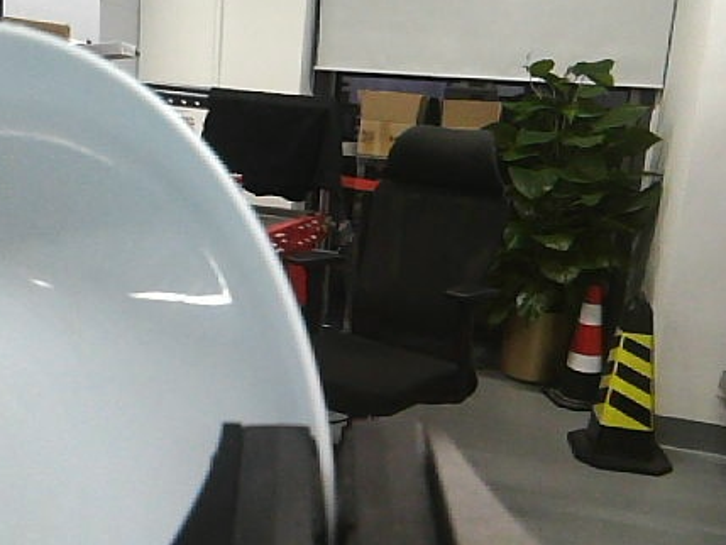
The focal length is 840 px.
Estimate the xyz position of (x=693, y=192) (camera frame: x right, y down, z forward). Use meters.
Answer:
(1.063, -0.262, 2.771)

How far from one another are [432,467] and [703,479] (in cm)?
287.9

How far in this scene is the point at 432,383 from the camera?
7.163 feet

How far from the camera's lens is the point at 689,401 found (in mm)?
2903

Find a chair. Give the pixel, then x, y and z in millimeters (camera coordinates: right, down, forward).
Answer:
(408, 278), at (133, 17, 2447)

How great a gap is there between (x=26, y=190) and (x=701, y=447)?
306.5cm

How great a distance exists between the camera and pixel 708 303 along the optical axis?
281.9cm

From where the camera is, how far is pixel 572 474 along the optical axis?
2654 millimetres

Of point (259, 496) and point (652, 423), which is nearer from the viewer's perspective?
point (259, 496)

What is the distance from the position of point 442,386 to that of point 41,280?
209.4 centimetres

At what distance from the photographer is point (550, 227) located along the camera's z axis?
318.2cm

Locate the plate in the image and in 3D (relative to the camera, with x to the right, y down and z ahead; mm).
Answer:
(4, 378), at (-69, 20, 161)

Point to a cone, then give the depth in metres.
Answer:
(625, 396), 2.762 metres

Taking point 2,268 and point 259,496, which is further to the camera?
point 2,268

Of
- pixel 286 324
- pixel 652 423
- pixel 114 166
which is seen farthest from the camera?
pixel 652 423

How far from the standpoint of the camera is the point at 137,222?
0.16 m

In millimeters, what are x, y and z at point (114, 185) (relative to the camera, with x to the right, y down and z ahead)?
(-47, -17, 158)

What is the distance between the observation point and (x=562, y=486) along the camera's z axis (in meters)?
2.57

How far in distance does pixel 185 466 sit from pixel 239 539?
67 millimetres

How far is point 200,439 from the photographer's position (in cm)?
15.0
